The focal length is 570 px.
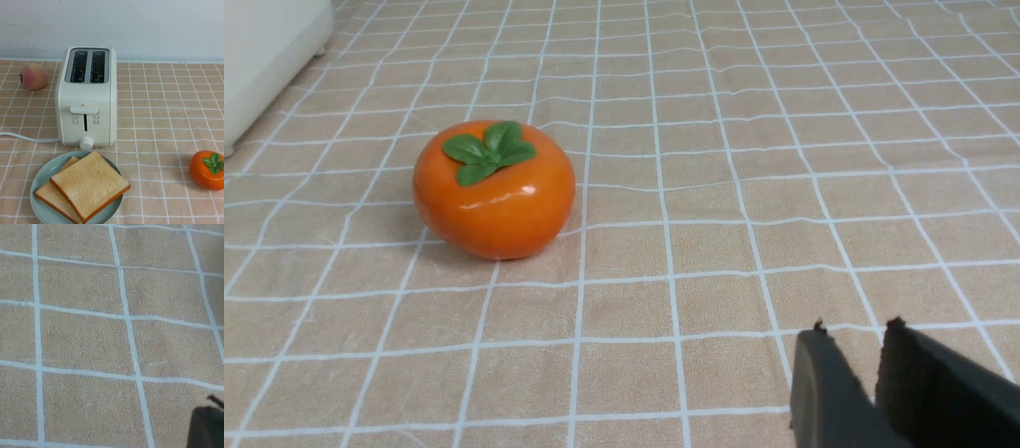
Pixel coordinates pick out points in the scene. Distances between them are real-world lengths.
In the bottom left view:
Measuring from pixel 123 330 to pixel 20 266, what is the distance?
0.063m

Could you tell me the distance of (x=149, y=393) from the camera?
26.7 cm

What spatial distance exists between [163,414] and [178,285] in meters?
0.087

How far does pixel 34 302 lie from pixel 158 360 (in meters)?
0.066

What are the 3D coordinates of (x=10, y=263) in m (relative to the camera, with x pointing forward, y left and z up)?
(0.291, 0.052, 0.038)

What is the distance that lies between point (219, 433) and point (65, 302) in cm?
18.6

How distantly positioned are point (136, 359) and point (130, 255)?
7.7 cm

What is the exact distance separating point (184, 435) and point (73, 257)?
113 millimetres

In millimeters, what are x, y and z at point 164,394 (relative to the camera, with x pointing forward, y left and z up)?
(271, -24, -26)

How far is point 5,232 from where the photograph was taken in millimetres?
306

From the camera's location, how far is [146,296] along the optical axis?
0.310 m

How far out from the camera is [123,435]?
0.246m

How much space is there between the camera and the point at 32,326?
268 millimetres

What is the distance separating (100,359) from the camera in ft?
0.884

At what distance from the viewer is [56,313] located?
0.279 meters

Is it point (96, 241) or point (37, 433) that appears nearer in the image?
point (37, 433)

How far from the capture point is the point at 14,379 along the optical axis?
243 mm

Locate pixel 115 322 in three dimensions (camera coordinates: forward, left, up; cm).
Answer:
(28.9, -0.2, 0.7)

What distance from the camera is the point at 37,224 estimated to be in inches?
12.58
